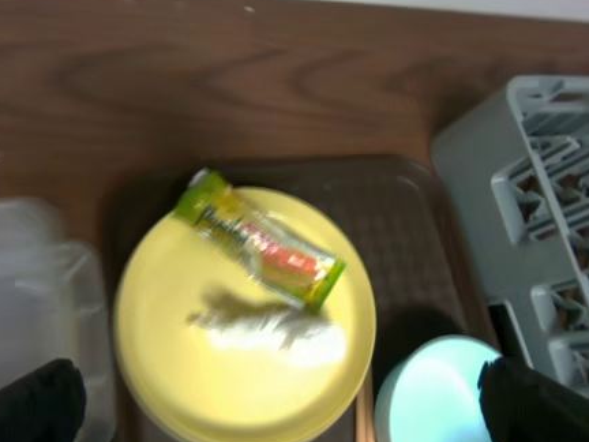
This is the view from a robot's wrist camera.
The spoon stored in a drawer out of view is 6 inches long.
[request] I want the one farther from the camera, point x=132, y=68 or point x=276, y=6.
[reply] Point x=276, y=6.
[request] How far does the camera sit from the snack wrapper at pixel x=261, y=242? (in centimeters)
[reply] 33.1 centimeters.
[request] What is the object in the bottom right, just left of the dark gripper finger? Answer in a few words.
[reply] A pale turquoise round dish or cup
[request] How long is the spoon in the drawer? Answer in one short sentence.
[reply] The spoon in the drawer is 6 inches long.
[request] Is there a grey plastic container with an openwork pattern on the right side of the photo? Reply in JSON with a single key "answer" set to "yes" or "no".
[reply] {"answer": "yes"}
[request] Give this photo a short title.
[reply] Tabletop Items on a Dark Tray
